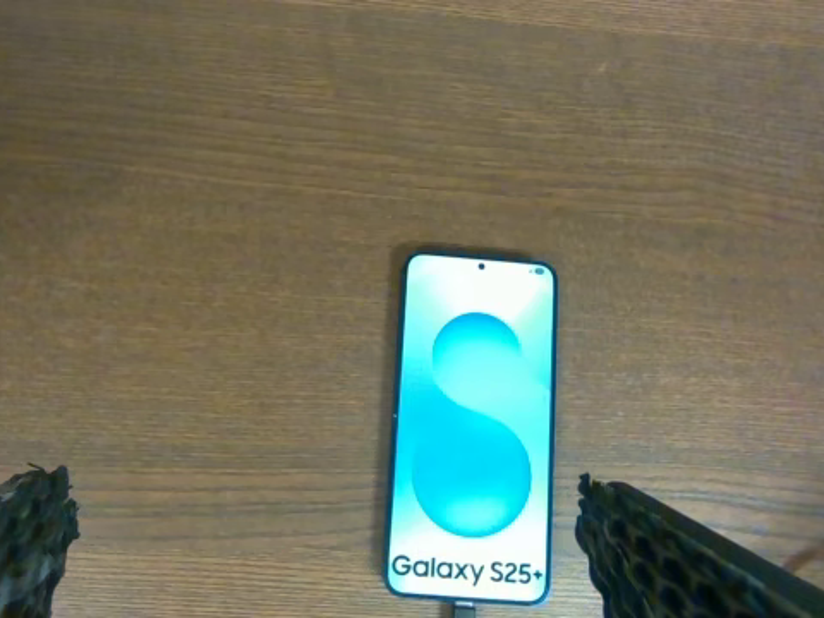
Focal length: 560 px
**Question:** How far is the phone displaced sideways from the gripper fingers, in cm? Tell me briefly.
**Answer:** 6.2 cm to the right, roughly.

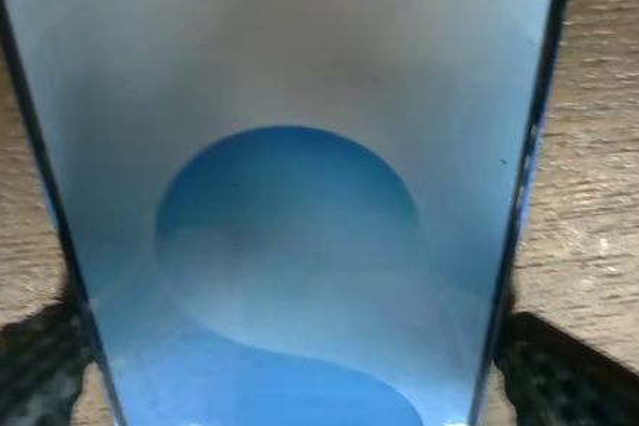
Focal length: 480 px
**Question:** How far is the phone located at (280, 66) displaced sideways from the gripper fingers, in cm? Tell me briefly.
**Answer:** 0.2 cm to the left, roughly.

